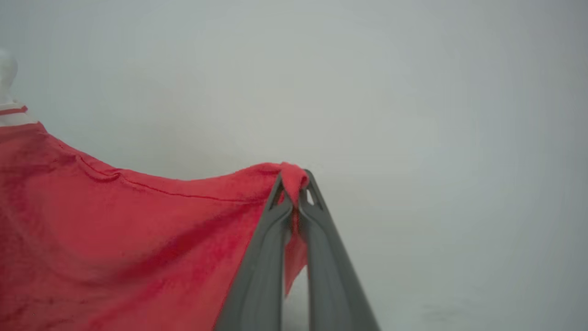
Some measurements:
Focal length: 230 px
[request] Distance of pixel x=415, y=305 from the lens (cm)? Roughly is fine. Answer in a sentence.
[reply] The scene depth at pixel x=415, y=305 is 46 cm.
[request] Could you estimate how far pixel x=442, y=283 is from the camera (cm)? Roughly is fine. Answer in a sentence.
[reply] By my estimate, pixel x=442, y=283 is 42 cm from the camera.
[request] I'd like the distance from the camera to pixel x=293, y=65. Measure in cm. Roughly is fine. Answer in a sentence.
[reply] The z-distance from the camera to pixel x=293, y=65 is 37 cm.
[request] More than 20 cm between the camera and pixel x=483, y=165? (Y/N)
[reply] Y.
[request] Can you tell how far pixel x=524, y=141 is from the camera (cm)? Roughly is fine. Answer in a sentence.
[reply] The distance from the camera to pixel x=524, y=141 is 33 cm.
